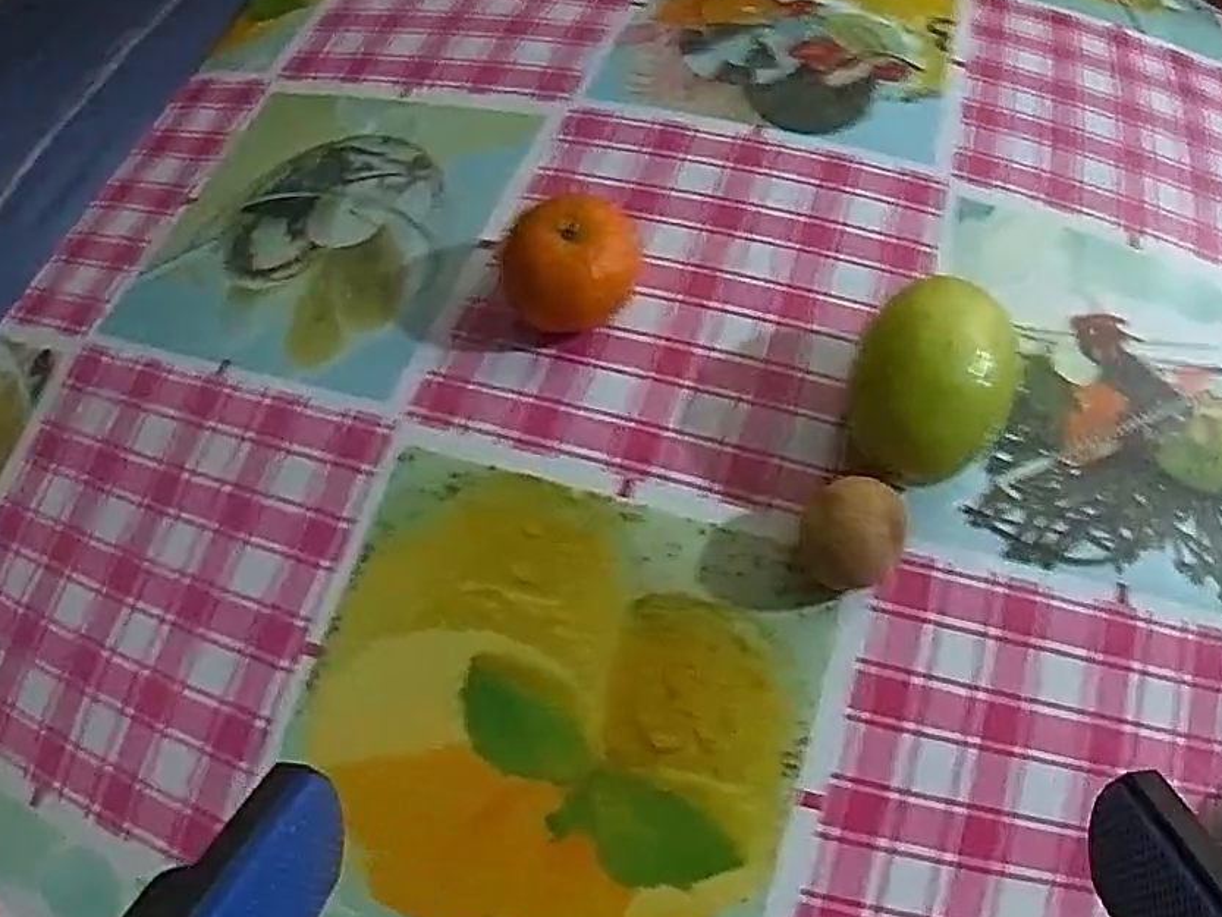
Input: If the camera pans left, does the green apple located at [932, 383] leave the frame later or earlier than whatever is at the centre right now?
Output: earlier
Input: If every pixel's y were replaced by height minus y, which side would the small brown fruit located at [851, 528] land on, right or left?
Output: right
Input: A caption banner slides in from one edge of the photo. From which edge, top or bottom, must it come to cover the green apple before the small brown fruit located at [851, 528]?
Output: top
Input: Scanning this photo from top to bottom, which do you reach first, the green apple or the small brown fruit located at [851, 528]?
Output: the green apple
